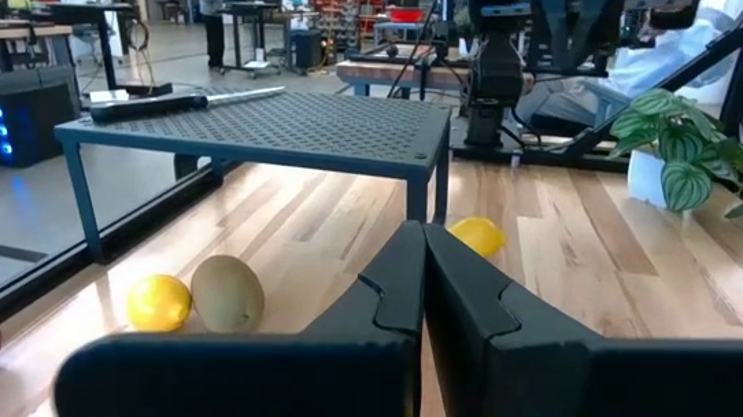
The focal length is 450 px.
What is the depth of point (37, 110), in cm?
295.1
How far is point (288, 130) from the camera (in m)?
0.426
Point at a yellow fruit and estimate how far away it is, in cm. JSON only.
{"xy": [158, 299], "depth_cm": 36.3}
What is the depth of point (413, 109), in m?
0.519
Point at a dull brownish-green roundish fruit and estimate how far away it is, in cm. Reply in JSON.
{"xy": [225, 286], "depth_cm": 37.4}
